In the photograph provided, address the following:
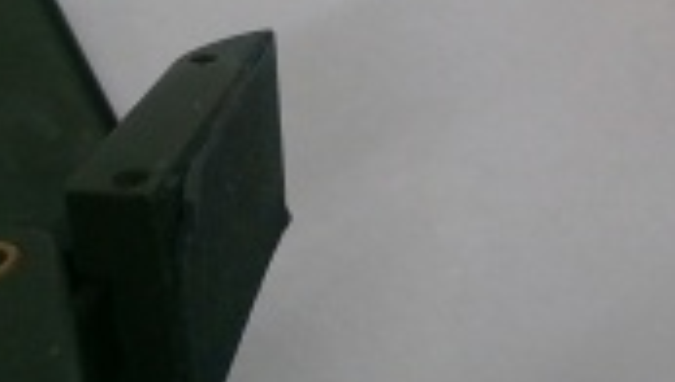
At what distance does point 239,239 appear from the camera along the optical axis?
87 millimetres

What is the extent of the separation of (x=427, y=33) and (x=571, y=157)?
4.4 cm

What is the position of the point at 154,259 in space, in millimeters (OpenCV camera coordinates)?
(-14, 5, 71)

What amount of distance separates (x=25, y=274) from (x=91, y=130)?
0.282ft

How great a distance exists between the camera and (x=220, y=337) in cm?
8.2

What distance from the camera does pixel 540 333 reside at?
17.5 cm

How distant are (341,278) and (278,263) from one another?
12 mm

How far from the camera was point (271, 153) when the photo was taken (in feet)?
0.32

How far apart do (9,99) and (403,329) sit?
0.08 metres

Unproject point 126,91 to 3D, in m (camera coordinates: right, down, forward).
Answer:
(-0.040, -0.019, 0.167)

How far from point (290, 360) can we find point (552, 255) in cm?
6.0

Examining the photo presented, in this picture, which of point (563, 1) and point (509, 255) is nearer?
point (509, 255)

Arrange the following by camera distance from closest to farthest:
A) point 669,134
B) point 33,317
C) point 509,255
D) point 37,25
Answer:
point 33,317 → point 37,25 → point 509,255 → point 669,134

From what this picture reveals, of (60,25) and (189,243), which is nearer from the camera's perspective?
(189,243)

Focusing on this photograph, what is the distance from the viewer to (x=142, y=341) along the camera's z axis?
74 millimetres

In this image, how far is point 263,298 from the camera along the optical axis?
16.3 cm

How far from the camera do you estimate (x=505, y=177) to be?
0.18 m

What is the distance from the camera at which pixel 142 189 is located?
0.07m

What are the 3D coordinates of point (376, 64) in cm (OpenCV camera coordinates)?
(0.9, -2.8, 18.3)

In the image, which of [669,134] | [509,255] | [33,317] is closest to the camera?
[33,317]

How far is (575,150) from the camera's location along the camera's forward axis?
0.19 meters
